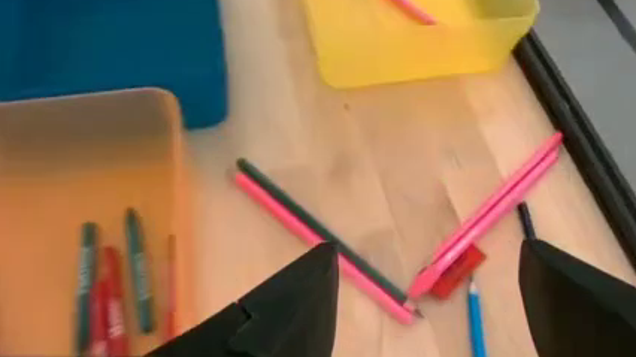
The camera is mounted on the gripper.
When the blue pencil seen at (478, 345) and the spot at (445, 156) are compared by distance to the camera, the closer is the blue pencil seen at (478, 345).
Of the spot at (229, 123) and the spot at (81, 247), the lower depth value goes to the spot at (81, 247).
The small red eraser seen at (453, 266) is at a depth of 0.325 meters.
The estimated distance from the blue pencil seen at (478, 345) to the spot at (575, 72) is 1.550 meters.
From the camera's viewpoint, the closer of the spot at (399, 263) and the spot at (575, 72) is the spot at (399, 263).
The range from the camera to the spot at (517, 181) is 0.361 meters.
